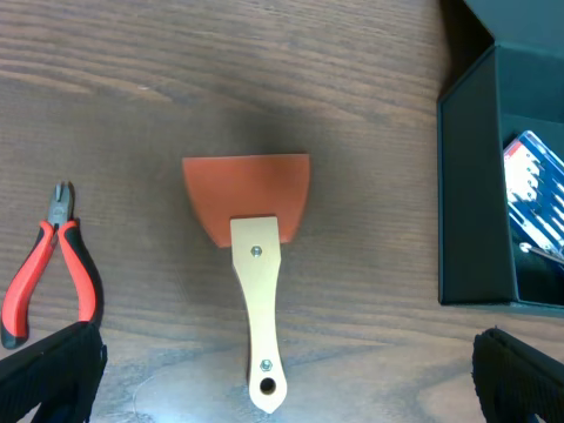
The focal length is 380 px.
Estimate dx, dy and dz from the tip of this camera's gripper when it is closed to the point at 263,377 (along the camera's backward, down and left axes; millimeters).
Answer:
(-151, 73, 13)

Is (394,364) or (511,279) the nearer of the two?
(511,279)

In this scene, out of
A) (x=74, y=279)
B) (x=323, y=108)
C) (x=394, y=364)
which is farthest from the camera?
(x=323, y=108)

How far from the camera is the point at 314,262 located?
0.286 meters

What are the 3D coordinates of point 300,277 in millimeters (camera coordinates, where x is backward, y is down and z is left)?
(-282, 49, -14)

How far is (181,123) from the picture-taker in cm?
30.2

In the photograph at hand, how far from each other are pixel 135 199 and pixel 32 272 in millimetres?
80

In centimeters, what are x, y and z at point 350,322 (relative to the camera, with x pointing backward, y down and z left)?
(-27.8, 8.1, -5.0)

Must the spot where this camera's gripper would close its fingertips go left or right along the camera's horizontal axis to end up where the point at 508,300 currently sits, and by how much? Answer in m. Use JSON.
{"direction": "right", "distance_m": 0.132}

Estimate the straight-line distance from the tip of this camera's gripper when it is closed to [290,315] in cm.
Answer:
18.3

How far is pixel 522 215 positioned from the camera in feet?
1.022

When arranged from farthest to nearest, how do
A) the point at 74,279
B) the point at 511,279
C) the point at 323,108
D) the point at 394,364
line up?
the point at 323,108 → the point at 394,364 → the point at 74,279 → the point at 511,279

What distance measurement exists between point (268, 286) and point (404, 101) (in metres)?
0.203

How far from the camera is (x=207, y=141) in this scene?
0.987 feet

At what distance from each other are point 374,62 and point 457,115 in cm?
9.0

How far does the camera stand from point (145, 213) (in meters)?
0.280

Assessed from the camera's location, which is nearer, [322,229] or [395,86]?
[322,229]

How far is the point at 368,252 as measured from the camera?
0.294 metres

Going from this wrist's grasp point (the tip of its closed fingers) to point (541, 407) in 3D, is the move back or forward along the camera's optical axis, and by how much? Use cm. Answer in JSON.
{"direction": "back", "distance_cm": 2.5}

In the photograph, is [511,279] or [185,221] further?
[185,221]

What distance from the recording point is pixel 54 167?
28.0cm

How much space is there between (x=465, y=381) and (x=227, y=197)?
22.3 cm

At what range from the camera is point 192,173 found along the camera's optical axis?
28.5 cm

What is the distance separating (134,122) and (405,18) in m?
0.267

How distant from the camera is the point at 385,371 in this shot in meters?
0.272

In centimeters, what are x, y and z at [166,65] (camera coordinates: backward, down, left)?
(-31.4, -12.0, 9.5)

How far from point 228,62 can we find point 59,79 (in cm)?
13.2
